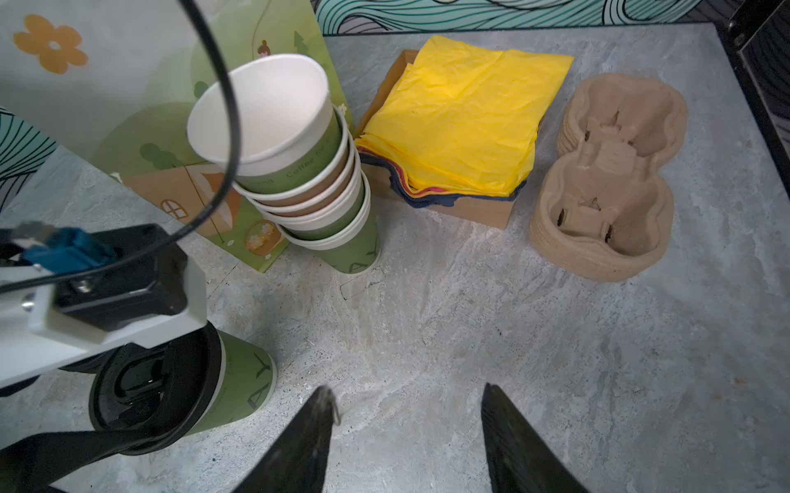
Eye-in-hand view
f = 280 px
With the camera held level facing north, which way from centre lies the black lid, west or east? west
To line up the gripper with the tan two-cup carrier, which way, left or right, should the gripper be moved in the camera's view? right
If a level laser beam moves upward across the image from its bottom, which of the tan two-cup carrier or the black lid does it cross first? the black lid
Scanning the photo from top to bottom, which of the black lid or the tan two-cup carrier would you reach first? the tan two-cup carrier
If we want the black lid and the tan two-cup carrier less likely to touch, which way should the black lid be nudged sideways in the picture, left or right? left
